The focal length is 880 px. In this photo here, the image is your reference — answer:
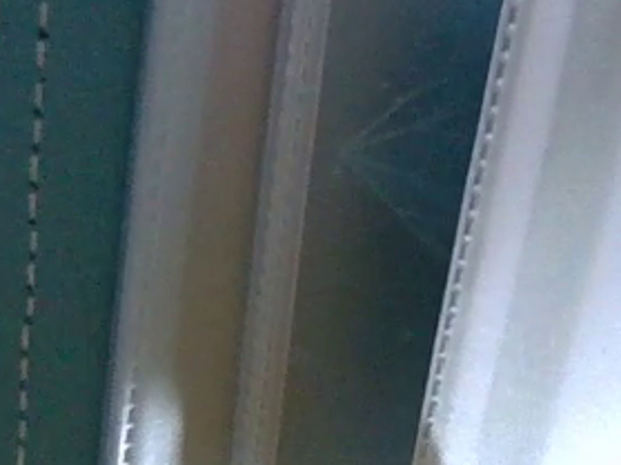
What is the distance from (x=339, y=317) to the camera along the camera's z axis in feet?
0.309

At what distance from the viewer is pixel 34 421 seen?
0.281 feet

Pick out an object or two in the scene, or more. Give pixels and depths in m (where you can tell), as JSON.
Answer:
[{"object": "clear sleeve", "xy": [608, 241]}, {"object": "grey panel", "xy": [375, 194], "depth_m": 0.090}, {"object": "card holder", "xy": [54, 194], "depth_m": 0.078}]

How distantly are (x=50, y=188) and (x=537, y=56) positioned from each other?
0.148ft

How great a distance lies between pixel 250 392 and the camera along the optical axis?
93 mm

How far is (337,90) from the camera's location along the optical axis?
0.277ft

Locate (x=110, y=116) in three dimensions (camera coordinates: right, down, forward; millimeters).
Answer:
(-17, -10, 78)

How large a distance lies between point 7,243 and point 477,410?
50mm

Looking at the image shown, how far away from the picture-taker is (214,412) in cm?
9.3

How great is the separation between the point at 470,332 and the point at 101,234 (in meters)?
0.037

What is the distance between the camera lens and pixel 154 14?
76 millimetres

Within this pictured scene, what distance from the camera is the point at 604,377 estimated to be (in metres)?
0.103

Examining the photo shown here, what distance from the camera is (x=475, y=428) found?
3.72 inches

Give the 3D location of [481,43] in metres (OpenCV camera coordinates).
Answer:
(0.017, -0.019, 0.088)
